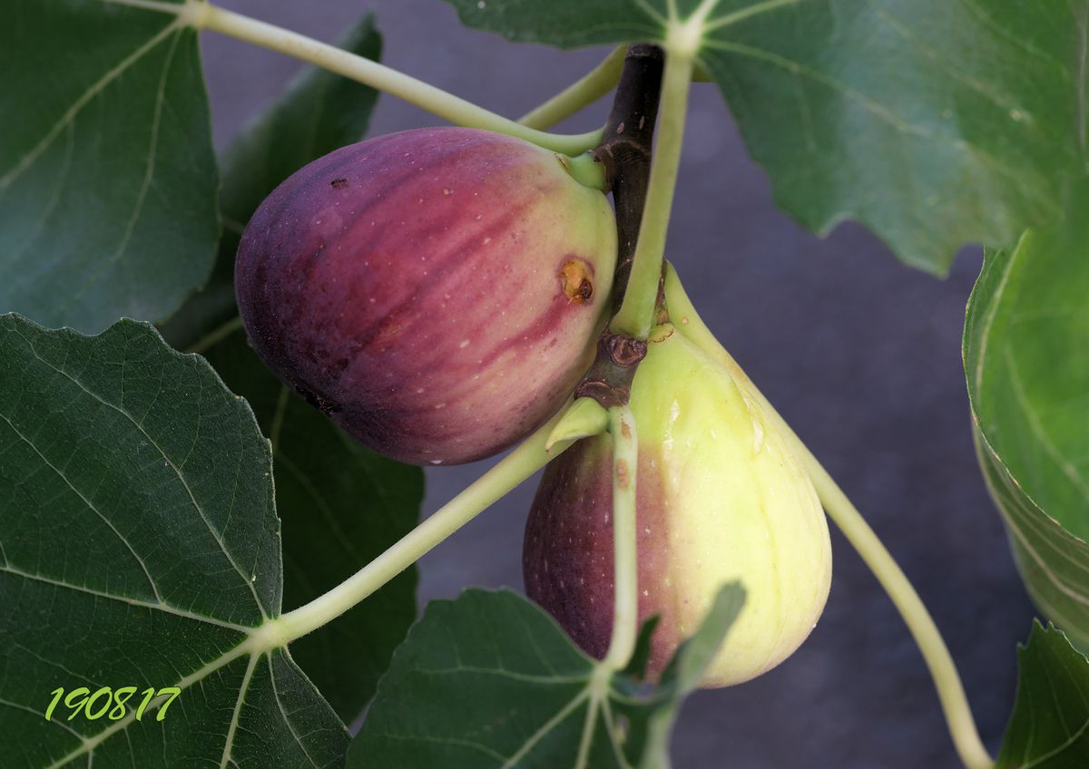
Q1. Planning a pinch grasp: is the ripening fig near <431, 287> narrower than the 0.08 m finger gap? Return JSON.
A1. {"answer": true}

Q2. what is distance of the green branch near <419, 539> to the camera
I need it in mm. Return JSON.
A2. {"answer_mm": 249}

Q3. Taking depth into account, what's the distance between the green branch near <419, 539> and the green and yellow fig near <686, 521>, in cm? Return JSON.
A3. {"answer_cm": 3.9}

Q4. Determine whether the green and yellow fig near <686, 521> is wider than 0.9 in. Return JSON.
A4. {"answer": true}

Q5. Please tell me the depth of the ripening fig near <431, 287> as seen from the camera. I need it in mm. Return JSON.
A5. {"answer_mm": 244}

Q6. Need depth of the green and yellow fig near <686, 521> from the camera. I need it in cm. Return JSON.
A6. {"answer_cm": 25.4}

